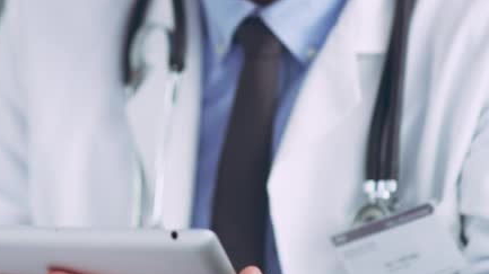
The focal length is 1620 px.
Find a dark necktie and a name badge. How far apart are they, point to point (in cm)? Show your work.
Dark necktie: at (249, 150), depth ~ 120.1 cm
Name badge: at (398, 252), depth ~ 112.4 cm
Difference in the image plane ~ 12.0 cm
Depth difference = 120.1 - 112.4 = 7.7 cm
Distance = sqrt(difference in the image plane**2 + depth difference**2) = sqrt(12.0**2 + 7.7**2) = 14.3 cm
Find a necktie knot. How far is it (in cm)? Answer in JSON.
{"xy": [256, 38], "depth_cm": 123.0}
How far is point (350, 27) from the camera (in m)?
1.178
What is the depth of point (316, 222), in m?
1.169
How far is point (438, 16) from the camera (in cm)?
116.4
